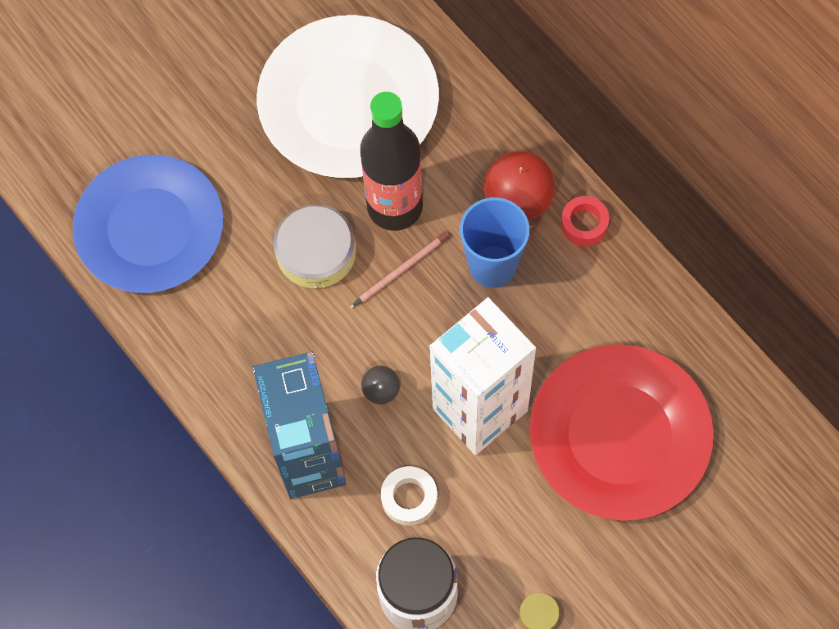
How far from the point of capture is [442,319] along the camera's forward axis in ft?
5.828

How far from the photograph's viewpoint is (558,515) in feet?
5.582

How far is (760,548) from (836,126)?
0.422 m

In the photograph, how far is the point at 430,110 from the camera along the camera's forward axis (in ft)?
6.033

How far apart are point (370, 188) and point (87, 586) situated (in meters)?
0.913

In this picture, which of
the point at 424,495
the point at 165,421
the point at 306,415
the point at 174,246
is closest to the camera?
the point at 306,415

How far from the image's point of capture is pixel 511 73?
2.305 meters

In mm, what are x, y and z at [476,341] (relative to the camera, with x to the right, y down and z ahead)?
(52, 25, 1555)

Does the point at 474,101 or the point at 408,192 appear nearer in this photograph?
the point at 408,192

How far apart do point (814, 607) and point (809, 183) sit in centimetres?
44.0

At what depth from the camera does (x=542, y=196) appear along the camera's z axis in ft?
5.785

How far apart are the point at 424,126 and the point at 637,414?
388 mm

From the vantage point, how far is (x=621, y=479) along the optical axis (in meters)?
1.709

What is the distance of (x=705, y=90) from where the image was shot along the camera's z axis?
1843mm

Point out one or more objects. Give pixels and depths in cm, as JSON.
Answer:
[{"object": "pen", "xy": [401, 269], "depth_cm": 178.9}, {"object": "cup", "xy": [494, 239], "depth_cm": 178.7}]

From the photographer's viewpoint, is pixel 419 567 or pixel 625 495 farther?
pixel 625 495

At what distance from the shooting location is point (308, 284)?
1.777m

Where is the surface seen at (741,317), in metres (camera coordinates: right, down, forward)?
(0.413, 0.004, 2.174)
